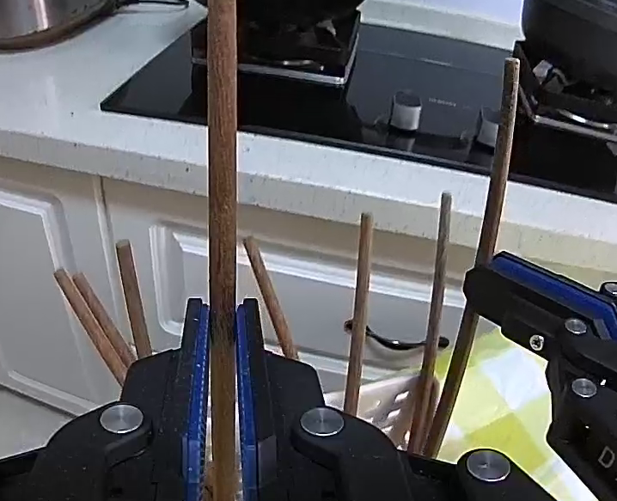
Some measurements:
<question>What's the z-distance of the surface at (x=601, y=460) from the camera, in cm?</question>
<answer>Around 10.1 cm.</answer>
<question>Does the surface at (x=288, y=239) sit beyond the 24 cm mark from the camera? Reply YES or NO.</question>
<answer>YES.</answer>
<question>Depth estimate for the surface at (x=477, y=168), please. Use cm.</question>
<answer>Around 53.1 cm.</answer>
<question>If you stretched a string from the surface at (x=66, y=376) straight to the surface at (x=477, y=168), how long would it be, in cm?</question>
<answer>Around 78.8 cm.</answer>
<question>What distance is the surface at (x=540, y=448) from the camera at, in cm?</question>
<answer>Around 39.8 cm.</answer>
